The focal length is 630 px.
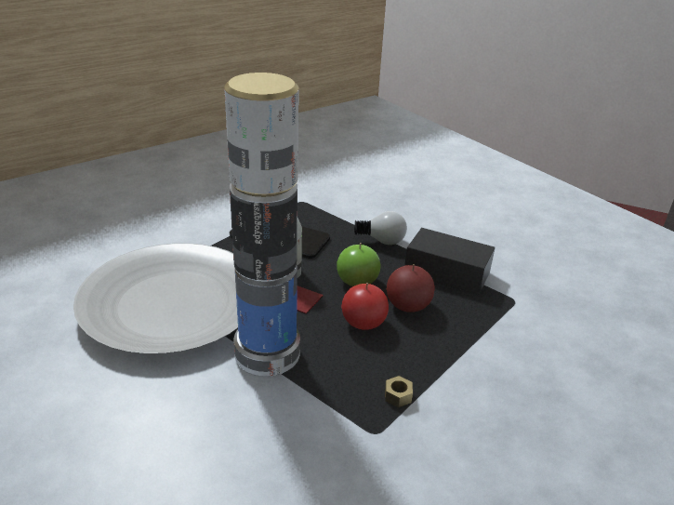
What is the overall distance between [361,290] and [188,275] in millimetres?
282

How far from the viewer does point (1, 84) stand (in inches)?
44.53

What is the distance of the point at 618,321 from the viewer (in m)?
0.93

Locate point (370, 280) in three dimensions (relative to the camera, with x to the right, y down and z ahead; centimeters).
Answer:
(5.0, 4.2, 94.6)

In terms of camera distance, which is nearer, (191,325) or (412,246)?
(191,325)

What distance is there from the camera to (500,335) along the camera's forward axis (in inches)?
35.06

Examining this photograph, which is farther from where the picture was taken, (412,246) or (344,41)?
(344,41)

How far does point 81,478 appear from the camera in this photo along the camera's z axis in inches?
26.23

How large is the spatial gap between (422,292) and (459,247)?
136 millimetres

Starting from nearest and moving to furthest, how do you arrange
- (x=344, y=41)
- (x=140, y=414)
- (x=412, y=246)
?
(x=140, y=414)
(x=412, y=246)
(x=344, y=41)

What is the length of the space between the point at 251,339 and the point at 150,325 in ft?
0.59

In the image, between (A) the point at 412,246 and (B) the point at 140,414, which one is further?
(A) the point at 412,246

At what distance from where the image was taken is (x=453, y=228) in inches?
44.59

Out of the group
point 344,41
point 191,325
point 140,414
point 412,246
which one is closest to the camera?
point 140,414

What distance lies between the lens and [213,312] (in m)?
0.90

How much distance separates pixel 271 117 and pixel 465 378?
421 millimetres

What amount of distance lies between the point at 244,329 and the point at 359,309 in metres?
0.16

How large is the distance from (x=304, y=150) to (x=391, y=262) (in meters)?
0.46

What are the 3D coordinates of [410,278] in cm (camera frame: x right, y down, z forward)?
(10.3, 3.7, 89.0)

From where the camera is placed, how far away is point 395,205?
3.922 feet

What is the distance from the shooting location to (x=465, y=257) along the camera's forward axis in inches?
37.93

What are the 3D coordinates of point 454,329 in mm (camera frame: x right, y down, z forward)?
(166, 109, 896)

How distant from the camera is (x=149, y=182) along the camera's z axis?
4.029ft
